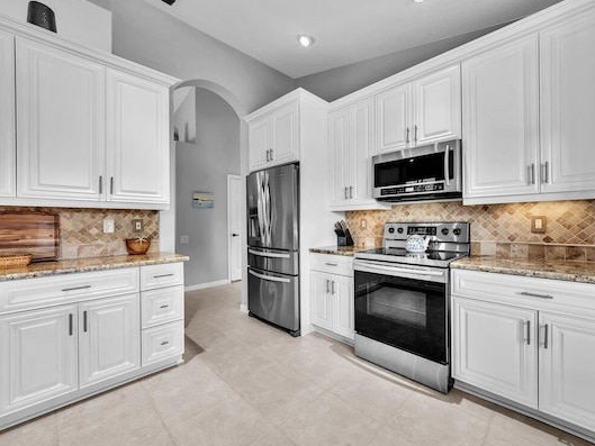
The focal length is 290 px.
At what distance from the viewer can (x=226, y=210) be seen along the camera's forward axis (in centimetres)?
564

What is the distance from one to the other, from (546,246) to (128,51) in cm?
394

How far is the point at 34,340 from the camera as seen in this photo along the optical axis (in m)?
1.85

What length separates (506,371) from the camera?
1.71 meters

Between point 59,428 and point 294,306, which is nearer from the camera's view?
point 59,428

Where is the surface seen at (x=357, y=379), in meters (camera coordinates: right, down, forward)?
(0.47, 1.22, 2.19)

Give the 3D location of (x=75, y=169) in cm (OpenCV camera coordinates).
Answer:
(-163, -40, 222)

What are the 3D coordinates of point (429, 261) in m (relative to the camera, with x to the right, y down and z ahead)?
(0.96, 0.28, 2.02)

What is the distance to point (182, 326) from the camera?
2.48 meters

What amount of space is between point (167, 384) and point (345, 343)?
1.58 m

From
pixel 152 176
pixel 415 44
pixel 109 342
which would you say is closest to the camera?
pixel 109 342

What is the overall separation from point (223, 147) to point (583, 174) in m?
5.17

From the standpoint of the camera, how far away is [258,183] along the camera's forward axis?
3.37 m

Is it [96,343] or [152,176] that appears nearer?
[96,343]

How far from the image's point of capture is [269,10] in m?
2.81

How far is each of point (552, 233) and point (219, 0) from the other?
3465 millimetres

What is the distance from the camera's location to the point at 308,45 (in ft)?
10.8

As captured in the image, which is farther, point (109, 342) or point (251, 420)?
point (109, 342)

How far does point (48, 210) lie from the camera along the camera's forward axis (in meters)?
2.37

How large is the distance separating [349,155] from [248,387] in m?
2.33

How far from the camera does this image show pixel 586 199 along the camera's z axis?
1741 mm

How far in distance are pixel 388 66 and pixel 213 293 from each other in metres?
4.17

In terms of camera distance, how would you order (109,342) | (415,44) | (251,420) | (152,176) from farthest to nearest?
(415,44) → (152,176) → (109,342) → (251,420)
